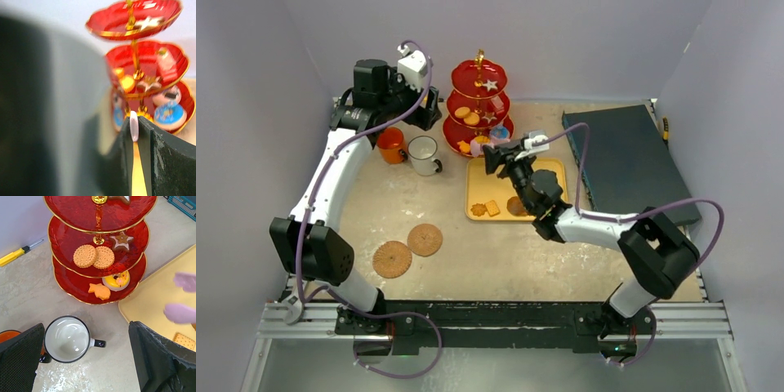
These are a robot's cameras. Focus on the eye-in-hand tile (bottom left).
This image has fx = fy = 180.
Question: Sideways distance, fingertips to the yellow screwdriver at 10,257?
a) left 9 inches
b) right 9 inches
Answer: a) left 9 inches

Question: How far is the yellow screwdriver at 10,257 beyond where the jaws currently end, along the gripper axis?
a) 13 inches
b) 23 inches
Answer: a) 13 inches

